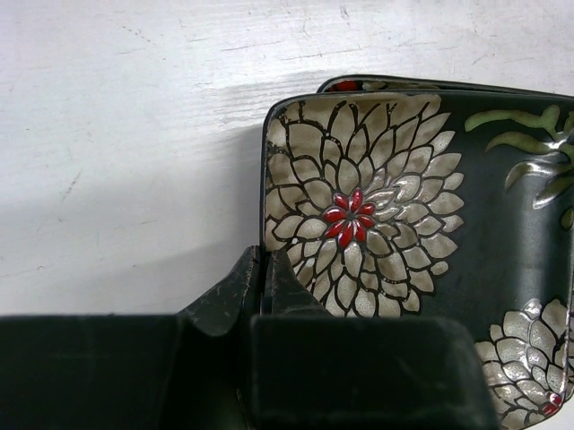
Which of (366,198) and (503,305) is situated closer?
(366,198)

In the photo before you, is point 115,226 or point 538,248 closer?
point 115,226

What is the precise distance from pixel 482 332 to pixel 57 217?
238 millimetres

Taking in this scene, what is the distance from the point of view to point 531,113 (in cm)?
18.1

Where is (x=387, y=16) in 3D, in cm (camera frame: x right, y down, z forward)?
(5.9, -11.2, 19.3)

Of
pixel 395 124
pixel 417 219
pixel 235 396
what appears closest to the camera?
pixel 235 396

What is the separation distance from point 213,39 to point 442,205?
0.146 m

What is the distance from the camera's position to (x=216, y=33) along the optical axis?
0.572 feet

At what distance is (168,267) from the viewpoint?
7.29 inches

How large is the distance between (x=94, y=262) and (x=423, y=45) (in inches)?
8.48

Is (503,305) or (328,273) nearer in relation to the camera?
(328,273)

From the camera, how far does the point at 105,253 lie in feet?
0.581

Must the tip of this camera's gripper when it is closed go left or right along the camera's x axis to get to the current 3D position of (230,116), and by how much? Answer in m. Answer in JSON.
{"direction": "left", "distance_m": 0.021}

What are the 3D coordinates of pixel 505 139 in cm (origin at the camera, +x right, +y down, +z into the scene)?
(12.0, -4.2, 18.5)

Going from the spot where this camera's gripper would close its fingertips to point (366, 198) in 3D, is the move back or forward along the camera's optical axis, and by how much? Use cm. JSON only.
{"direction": "forward", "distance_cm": 2.4}

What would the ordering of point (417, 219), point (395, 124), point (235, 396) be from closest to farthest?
point (235, 396)
point (395, 124)
point (417, 219)

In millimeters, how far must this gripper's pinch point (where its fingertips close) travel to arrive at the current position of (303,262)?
22

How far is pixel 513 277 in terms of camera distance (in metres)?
0.202

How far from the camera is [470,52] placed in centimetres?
20.8

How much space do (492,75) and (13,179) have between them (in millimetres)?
269

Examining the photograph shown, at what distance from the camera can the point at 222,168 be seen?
0.184 m

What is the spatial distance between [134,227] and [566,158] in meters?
0.235

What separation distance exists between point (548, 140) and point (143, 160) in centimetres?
21.5

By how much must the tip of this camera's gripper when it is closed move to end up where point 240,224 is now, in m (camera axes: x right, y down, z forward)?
(-0.016, -0.013, 0.041)

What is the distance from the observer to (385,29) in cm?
19.4

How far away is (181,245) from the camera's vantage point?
0.607 feet

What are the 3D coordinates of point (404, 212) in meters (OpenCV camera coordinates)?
(0.064, -0.003, 0.183)
